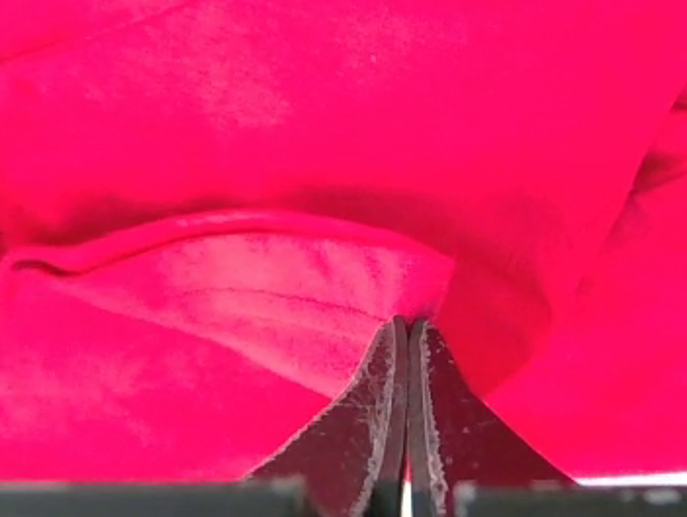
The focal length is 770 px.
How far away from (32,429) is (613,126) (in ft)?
0.68

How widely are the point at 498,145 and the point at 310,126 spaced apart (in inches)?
1.94

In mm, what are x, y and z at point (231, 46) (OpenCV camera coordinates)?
(-29, -55, 202)

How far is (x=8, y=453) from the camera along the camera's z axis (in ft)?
0.89

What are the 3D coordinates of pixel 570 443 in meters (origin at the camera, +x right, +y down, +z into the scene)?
(0.060, 0.049, 0.198)

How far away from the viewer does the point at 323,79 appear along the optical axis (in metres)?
0.19

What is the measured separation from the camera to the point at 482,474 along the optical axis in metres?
0.08

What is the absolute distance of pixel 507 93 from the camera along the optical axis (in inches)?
6.99

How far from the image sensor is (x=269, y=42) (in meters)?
0.20

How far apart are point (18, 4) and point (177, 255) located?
0.09m

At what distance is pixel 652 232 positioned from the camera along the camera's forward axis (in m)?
0.18

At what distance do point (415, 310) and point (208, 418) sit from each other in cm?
9.5

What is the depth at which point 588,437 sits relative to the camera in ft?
0.64

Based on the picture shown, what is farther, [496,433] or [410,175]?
[410,175]

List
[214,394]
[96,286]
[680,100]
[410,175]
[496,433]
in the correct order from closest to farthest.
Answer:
[496,433], [680,100], [410,175], [96,286], [214,394]

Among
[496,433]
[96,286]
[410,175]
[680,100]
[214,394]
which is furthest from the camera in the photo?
[214,394]

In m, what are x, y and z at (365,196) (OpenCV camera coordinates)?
(0.006, -0.016, 0.197)

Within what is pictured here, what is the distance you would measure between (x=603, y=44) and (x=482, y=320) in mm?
70

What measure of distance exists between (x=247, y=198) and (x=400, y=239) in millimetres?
52

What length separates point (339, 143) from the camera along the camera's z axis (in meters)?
0.20

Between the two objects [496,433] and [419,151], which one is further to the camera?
[419,151]

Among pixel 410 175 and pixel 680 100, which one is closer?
pixel 680 100

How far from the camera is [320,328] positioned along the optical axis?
0.19 metres
